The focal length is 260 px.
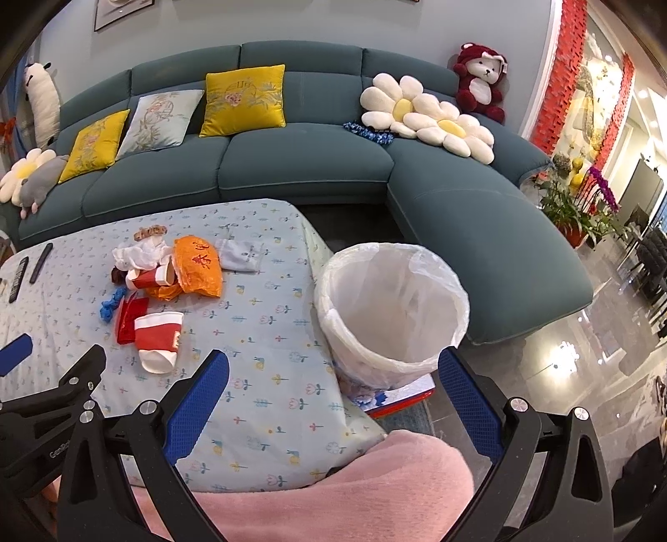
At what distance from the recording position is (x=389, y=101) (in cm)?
117.4

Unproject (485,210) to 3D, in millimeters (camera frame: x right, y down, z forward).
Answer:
(506, -236, 741)

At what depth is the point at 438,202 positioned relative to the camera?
0.76 m

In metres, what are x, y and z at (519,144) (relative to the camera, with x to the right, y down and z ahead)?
(1.069, -0.793, 1.060)

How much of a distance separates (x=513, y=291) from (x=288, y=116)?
127.7 centimetres

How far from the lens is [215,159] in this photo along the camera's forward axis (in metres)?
0.87

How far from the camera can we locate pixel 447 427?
681 mm

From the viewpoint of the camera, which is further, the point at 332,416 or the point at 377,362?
the point at 377,362

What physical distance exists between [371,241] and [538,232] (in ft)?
2.49

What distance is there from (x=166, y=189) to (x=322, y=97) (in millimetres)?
939

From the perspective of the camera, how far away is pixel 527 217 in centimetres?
77.8

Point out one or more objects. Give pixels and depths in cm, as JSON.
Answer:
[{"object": "lined bin", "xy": [392, 309], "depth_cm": 56.0}]

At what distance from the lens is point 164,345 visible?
29.8 cm

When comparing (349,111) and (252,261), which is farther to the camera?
(349,111)

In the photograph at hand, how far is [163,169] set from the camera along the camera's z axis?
31.64 inches

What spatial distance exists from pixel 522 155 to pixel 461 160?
18.63 inches

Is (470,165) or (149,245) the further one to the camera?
(470,165)

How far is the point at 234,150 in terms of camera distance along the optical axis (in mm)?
914
